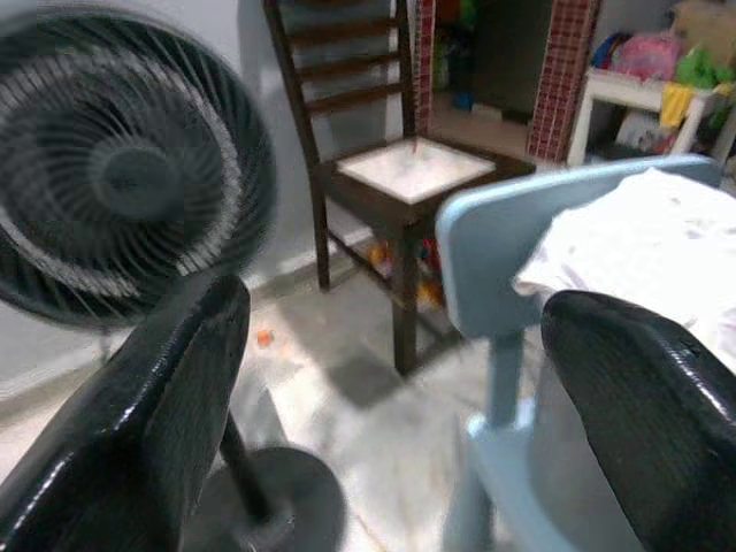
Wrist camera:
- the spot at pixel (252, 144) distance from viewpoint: 44 centimetres.
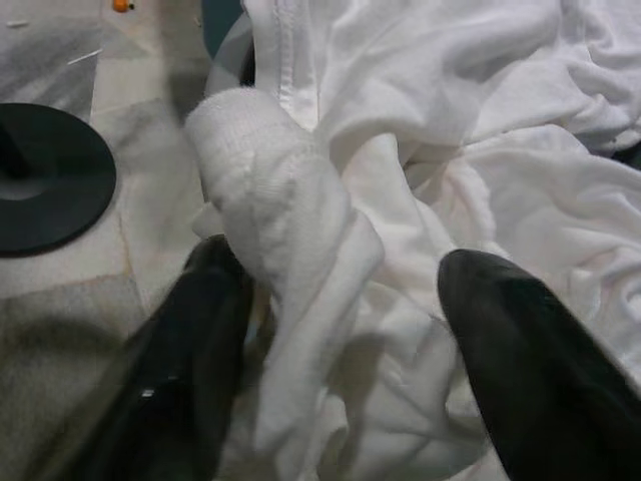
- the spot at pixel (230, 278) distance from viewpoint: 7 centimetres.
